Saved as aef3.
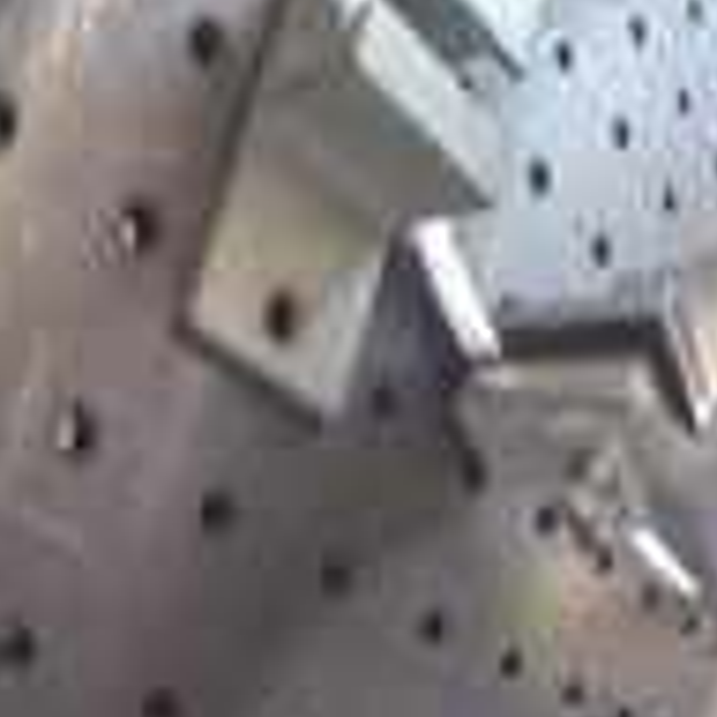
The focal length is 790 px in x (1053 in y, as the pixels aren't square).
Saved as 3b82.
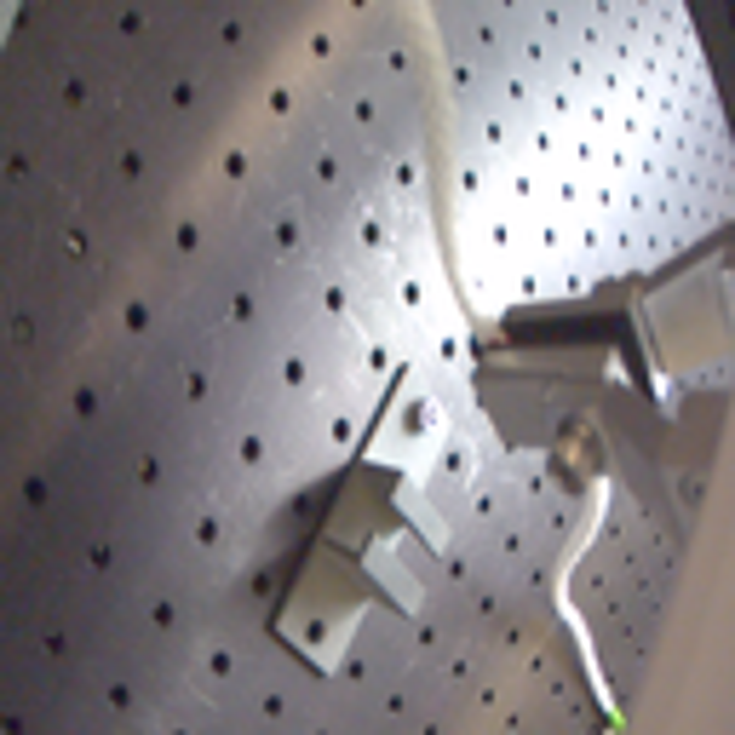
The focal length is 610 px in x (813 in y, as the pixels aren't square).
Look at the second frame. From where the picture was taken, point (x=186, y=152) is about 18 centimeters away.
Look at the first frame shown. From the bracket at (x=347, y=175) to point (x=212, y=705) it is 7 centimeters.
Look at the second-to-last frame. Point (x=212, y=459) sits 12 centimeters from the camera.
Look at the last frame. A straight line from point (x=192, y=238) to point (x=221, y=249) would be 2 centimeters long.
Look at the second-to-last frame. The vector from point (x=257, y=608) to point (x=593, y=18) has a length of 13 centimeters.
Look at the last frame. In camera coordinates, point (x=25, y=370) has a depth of 15 centimeters.
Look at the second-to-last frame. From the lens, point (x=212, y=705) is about 12 centimeters away.
